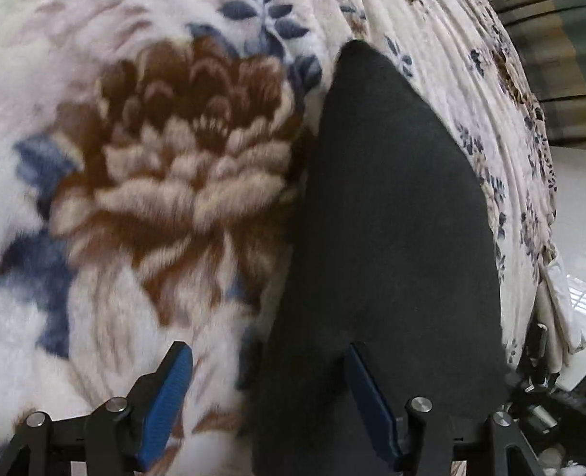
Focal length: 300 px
how far is the spot at pixel x=372, y=280 from the spot at pixel x=40, y=211 in real life
Roughly is fine. Answer in a sentence.
Answer:
The real-world distance between the spot at pixel x=40, y=211 and the spot at pixel x=372, y=280 is approximately 16 centimetres.
Camera-to-spot at pixel x=385, y=96 range? Roughly is fine. Answer in a sentence.
Answer:
The distance from the camera to the spot at pixel x=385, y=96 is 17 centimetres.
At what distance from the camera does the spot at pixel x=372, y=280 appear? Roughly is fine. Answer in a sentence.
Answer:
Along the camera's viewing axis, the spot at pixel x=372, y=280 is 14 centimetres out.
I'm wondering how far the spot at pixel x=96, y=341 is from the spot at pixel x=205, y=443. Roughly is fine. Answer in a sentence.
Answer:
The vector from the spot at pixel x=205, y=443 to the spot at pixel x=96, y=341 has a length of 8 centimetres.
Give the depth of the spot at pixel x=96, y=341 relative to the camera. Roughly is fine. Answer in a sentence.
Answer:
Measured from the camera, the spot at pixel x=96, y=341 is 10 centimetres away.
